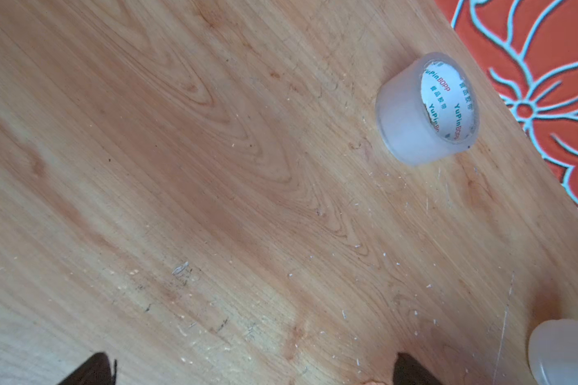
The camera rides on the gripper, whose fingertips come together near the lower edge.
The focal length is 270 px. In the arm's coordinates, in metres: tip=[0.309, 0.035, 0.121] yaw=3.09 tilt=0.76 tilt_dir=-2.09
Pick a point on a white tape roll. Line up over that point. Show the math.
White tape roll: at (434, 138)
Going straight down, the gripper lands at: (195, 317)
Gap right in the picture: about 0.203 m
Gap up in the picture: about 0.140 m
Picture right, in the arm's axes = (cos(yaw), sin(yaw)) = (cos(3.09), sin(3.09)) = (-0.999, 0.052)
Picture up, in the arm's axes = (-sin(yaw), cos(yaw)) = (-0.052, -0.999)
Move = gap right * picture right + gap up * picture up = 0.203 * (-0.999, 0.052) + 0.140 * (-0.052, -0.999) = (-0.210, -0.129) m
New position = tip + move = (0.309, 0.035) + (-0.210, -0.129) = (0.099, -0.094) m
Length of the move = sqrt((-0.210)^2 + (-0.129)^2) = 0.246 m
Already lined up (within 0.02 m)? 0.246 >= 0.02, so no
